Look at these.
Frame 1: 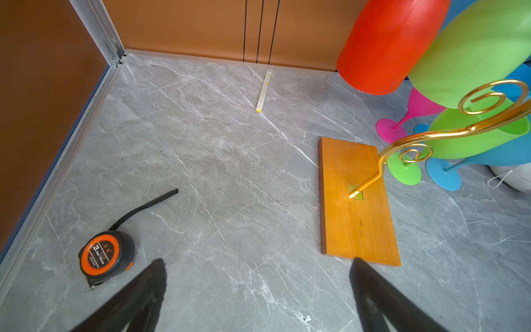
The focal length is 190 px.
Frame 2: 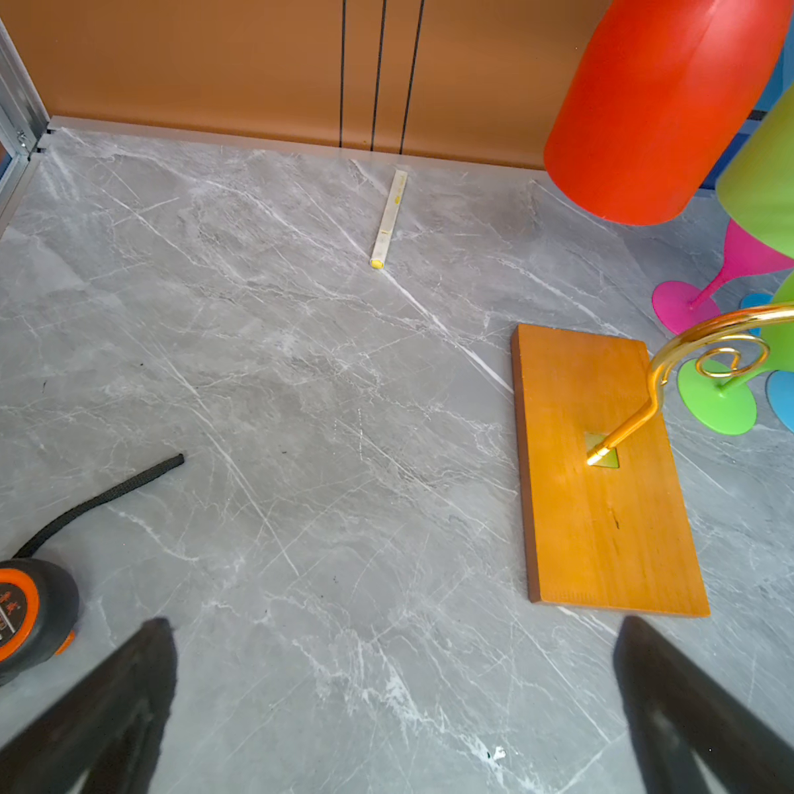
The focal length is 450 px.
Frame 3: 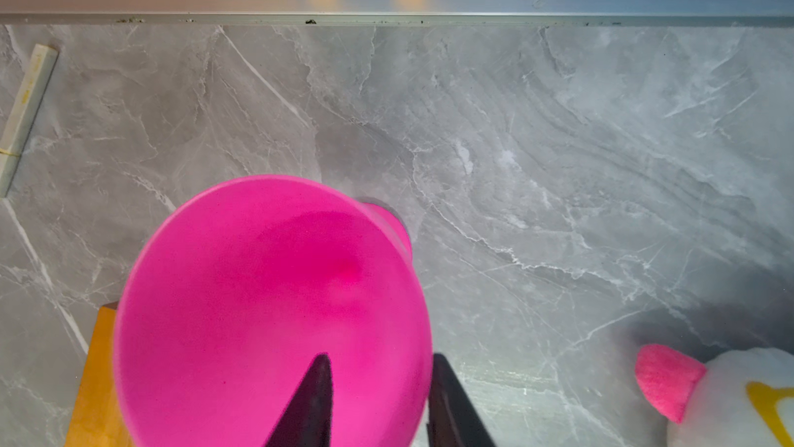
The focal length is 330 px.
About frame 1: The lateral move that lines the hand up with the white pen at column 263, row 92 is 1.7 centimetres right.
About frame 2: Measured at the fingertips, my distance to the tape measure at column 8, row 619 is 25.6 centimetres.
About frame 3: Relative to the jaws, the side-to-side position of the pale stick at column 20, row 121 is 30.7 centimetres left.
